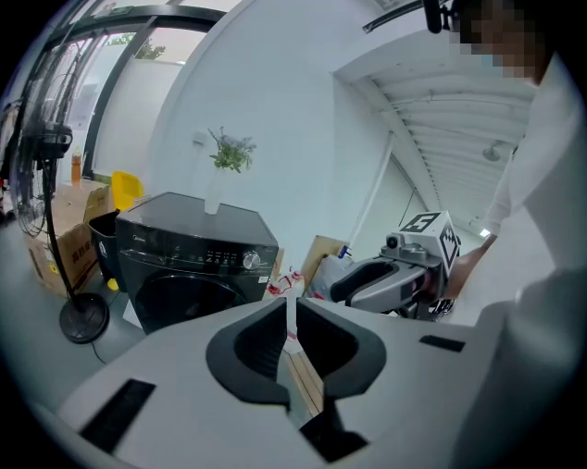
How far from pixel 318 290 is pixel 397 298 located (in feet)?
5.610

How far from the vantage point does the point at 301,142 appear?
1077 millimetres

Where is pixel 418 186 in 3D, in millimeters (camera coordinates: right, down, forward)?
(2812, -1077, 2397)

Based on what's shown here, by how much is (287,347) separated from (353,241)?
1554mm

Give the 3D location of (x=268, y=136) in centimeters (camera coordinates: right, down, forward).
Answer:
(-20.2, -77.3, 95.3)

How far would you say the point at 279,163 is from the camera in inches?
42.62

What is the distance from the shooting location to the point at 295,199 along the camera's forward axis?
1.286m

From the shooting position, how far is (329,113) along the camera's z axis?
3.420 feet

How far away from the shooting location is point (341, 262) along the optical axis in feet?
5.429

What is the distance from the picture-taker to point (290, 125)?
97.6 cm

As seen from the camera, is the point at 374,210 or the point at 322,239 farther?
the point at 374,210

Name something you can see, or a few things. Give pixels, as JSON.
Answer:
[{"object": "round dark-glass door", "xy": [182, 296]}]

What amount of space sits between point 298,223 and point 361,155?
109.0cm

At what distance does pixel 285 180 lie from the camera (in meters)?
1.169

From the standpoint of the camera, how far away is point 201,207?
1.973 ft

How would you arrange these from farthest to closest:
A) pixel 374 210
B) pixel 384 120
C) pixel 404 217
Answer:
pixel 404 217 > pixel 374 210 > pixel 384 120

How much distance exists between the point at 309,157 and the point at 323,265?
4.064 ft

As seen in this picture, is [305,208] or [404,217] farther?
[404,217]
